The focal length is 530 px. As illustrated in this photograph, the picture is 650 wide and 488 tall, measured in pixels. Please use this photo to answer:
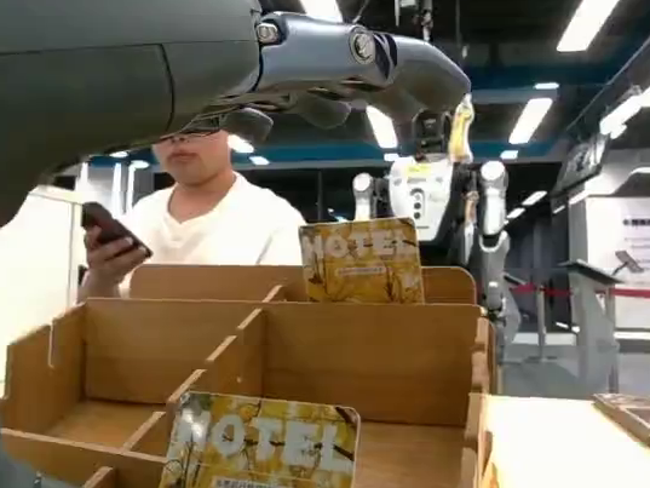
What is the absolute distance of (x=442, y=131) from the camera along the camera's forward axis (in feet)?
6.60

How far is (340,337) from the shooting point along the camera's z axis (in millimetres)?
239

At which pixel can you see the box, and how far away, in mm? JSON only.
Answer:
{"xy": [298, 361], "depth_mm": 246}

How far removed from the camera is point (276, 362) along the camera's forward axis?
24.9 centimetres

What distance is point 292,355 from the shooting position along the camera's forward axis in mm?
247

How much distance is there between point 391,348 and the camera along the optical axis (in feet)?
0.76

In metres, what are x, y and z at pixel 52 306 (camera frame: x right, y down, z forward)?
(-0.349, 0.081, 0.674)

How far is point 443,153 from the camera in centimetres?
196.0

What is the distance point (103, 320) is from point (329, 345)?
0.12 metres

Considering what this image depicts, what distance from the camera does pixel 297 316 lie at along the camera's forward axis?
0.803 ft

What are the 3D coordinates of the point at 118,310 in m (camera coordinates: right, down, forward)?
(-0.105, 0.034, 0.268)

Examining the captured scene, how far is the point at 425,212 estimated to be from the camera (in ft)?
6.28
